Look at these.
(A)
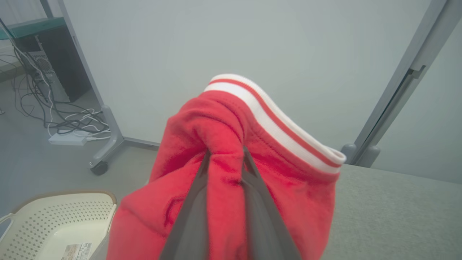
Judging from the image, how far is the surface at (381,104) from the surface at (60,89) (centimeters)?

177.6 cm

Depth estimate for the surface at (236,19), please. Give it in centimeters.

43.6 cm

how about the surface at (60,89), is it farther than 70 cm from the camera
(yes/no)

yes

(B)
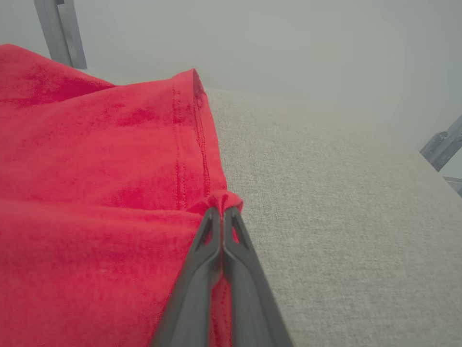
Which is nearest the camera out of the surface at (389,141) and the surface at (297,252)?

the surface at (297,252)

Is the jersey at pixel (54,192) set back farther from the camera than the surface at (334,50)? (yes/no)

no

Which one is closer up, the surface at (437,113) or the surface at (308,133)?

the surface at (308,133)

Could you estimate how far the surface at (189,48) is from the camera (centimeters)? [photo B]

52.8 cm

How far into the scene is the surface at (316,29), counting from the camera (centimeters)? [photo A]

41.0 cm

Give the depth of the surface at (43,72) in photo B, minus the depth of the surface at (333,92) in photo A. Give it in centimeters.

-30.1 cm

